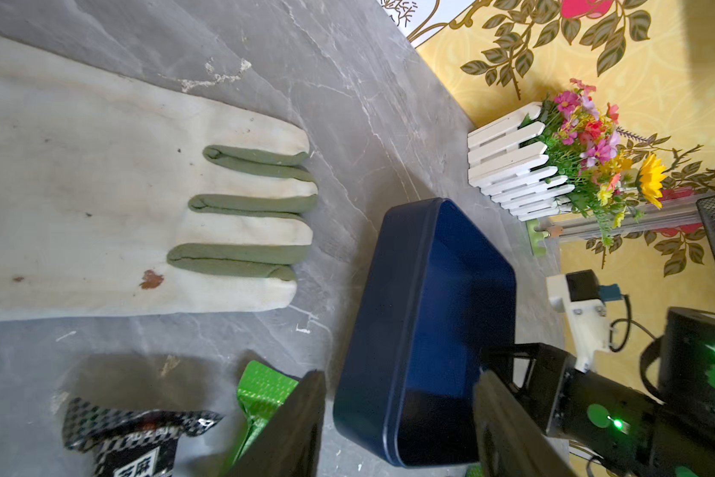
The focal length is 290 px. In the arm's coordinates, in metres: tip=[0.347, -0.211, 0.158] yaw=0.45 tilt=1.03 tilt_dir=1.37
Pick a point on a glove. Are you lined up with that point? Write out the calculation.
Glove: at (116, 206)
Where the gripper would land, going straight down: (241, 349)
Offset right in the image ≈ -0.078 m
Offset up in the image ≈ 0.077 m
Image right, in the arm's axes = (cos(yaw), sin(yaw)) = (cos(0.45), sin(0.45)) = (0.900, 0.435)
Image up, in the arm's axes = (-sin(yaw), cos(yaw)) = (-0.435, 0.900)
Move = offset right * image right + offset up * image up = -0.078 * (0.900, 0.435) + 0.077 * (-0.435, 0.900) = (-0.104, 0.035) m
Goal = tip + move = (0.347, -0.211) + (-0.104, 0.035) = (0.243, -0.176) m
Length of the move = sqrt((-0.104)^2 + 0.035^2) = 0.110 m
Lined up (within 0.02 m)? 0.110 >= 0.02, so no
